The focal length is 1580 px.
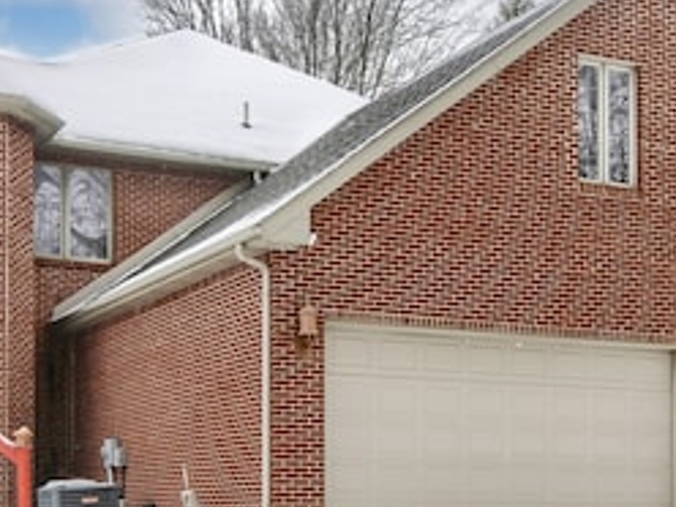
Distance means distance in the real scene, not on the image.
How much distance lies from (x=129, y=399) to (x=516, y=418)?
4.86m

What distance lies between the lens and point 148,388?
1795cm

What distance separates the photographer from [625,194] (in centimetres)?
1736

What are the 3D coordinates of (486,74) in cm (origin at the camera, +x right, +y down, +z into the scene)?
(155, -186, 1642)

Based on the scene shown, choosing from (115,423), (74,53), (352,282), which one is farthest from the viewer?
(74,53)

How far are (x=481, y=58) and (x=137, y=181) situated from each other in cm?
694

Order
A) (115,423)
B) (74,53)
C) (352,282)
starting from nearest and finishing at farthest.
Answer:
(352,282)
(115,423)
(74,53)

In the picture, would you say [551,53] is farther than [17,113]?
No

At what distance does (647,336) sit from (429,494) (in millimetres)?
3259

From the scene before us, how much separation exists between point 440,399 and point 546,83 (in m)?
3.67

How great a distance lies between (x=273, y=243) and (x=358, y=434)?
6.97ft

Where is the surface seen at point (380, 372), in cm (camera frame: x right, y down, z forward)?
(42, 117, 1556)

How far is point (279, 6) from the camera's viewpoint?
41798mm

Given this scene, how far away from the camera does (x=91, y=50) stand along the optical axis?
85.9 ft

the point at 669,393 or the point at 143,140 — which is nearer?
the point at 669,393

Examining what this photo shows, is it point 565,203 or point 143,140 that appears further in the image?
point 143,140

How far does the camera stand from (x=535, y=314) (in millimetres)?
16428

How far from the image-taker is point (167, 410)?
17303 mm

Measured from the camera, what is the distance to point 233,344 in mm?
15597

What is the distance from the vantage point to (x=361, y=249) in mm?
15364

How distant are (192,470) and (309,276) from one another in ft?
9.37

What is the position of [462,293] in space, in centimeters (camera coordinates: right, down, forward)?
(125, 40, 1596)

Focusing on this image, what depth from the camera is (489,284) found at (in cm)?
1615
